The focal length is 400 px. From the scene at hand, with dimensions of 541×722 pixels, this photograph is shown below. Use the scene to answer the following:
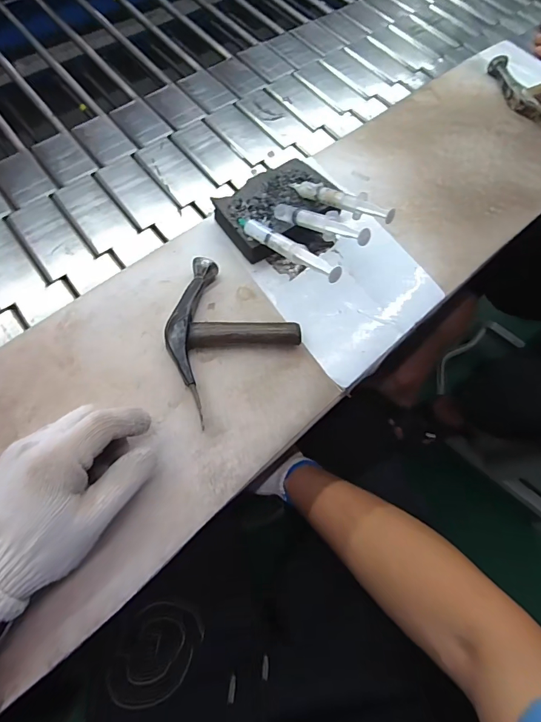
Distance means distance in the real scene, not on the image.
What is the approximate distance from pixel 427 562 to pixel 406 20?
929 mm

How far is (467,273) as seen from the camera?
468 mm

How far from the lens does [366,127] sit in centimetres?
52.9

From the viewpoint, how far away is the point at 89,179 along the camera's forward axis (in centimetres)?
52.6

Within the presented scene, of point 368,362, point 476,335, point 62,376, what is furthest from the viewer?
point 476,335

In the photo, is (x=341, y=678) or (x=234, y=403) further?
(x=341, y=678)

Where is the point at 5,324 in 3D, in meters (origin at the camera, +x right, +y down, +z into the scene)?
(-0.301, -0.044, 0.446)

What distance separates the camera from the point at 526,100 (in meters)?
0.546

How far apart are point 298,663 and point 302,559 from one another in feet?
0.329

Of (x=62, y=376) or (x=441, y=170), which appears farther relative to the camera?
(x=441, y=170)

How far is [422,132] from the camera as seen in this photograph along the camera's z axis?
52.6 centimetres

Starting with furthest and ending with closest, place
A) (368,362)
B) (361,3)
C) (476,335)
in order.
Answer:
(476,335) > (361,3) > (368,362)

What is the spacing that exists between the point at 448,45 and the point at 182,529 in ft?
3.047

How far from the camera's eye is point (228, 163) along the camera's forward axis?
55.4cm

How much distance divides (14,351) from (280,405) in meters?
0.265

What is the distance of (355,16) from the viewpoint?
0.703m

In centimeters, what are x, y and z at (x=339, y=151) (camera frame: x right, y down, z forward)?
(9.3, -28.5, 50.6)

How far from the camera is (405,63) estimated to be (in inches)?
25.97

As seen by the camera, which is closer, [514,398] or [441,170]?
[441,170]

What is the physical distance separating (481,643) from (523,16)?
1081 millimetres

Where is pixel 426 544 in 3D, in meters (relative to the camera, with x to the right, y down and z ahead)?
(0.148, 0.169, 0.414)

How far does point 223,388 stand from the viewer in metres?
0.395

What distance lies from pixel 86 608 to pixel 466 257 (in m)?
0.515
